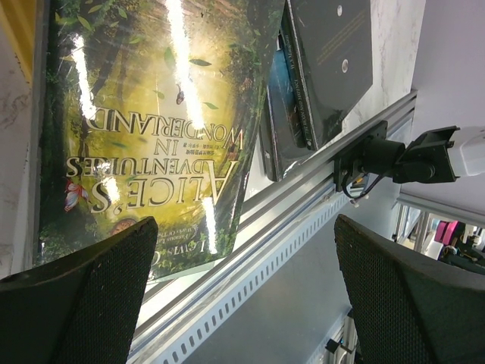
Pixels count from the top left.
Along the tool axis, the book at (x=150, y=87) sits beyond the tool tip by 0.06 metres.
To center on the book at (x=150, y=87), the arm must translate left.
